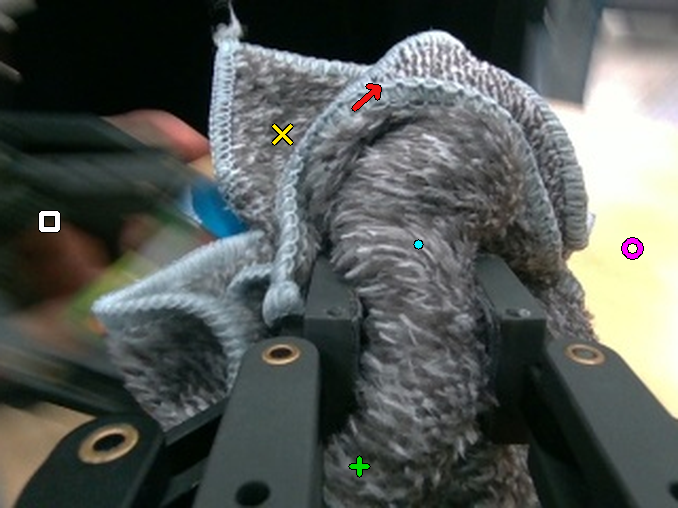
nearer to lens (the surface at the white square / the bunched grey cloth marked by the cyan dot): The bunched grey cloth marked by the cyan dot.
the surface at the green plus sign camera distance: 73 millimetres.
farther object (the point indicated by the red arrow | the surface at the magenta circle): The surface at the magenta circle.
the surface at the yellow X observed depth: 116 millimetres.
